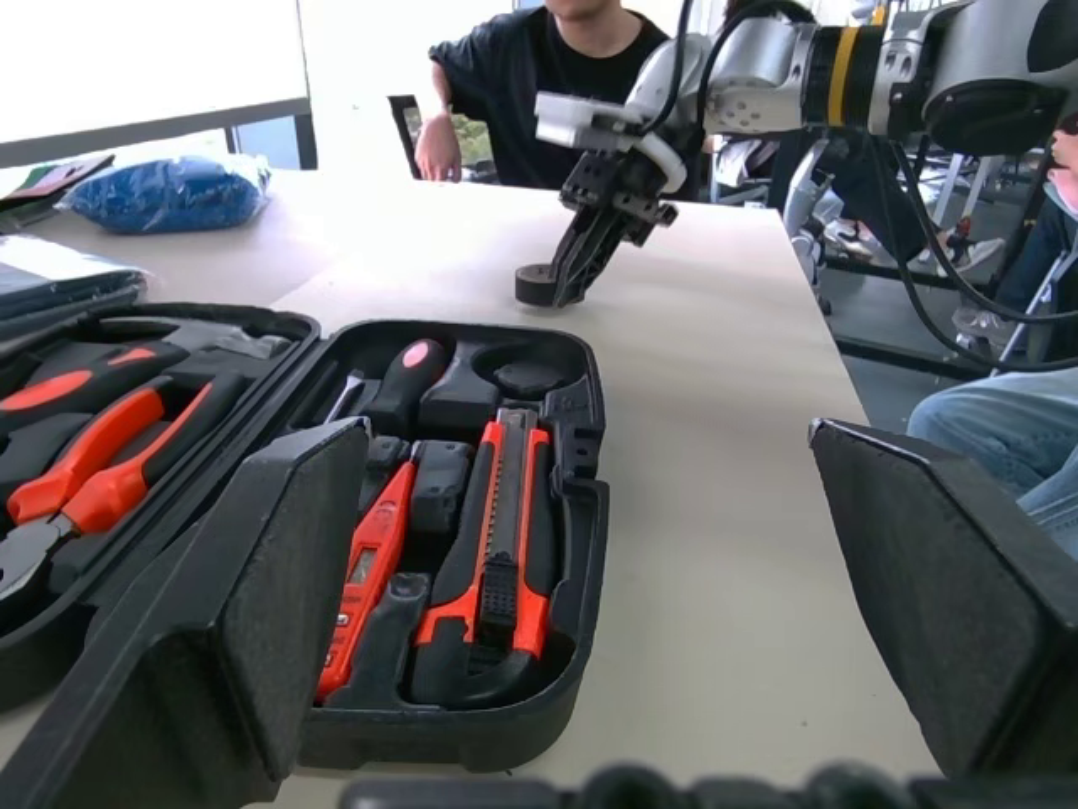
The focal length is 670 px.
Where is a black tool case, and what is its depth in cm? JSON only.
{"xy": [199, 678], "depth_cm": 5.9}
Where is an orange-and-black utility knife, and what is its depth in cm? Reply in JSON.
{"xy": [480, 639], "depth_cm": 20.1}
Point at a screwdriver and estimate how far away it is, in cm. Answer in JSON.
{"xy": [416, 366], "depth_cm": 33.5}
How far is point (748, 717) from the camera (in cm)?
19.7
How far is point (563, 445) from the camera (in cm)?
27.3
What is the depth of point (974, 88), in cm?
33.2
